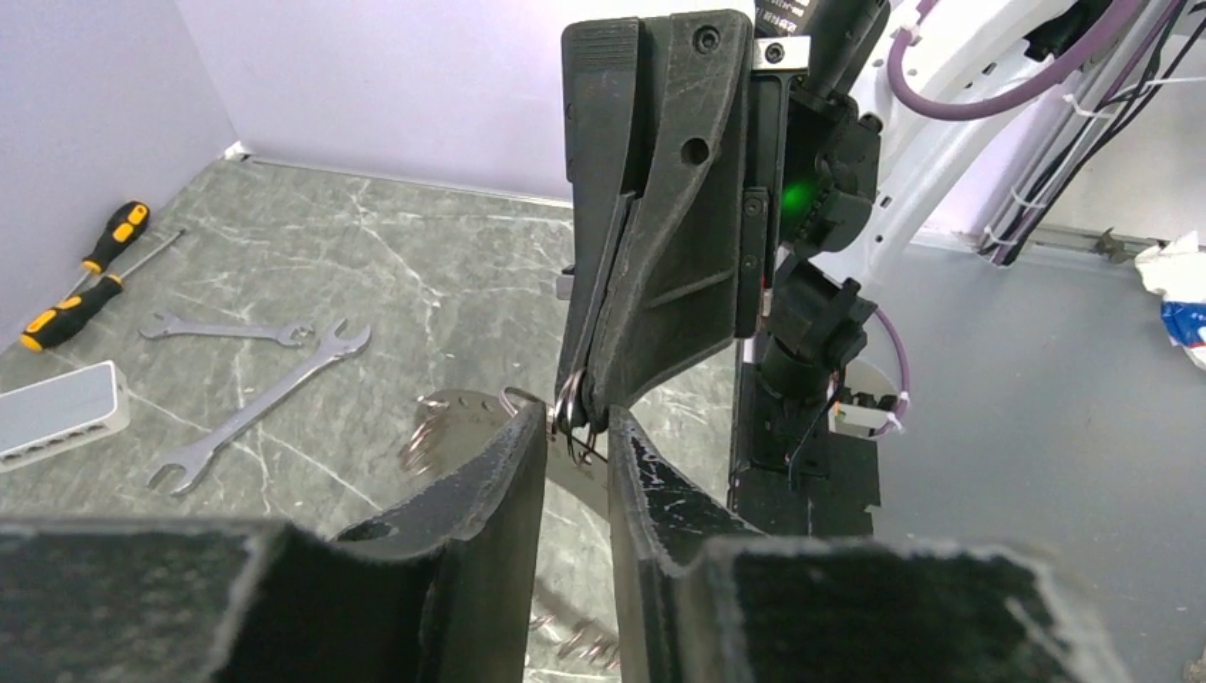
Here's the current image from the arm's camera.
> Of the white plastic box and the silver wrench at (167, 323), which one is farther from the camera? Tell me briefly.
The silver wrench is the more distant one.
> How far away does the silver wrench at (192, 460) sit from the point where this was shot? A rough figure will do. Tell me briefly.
It's roughly 52 centimetres from the lens.
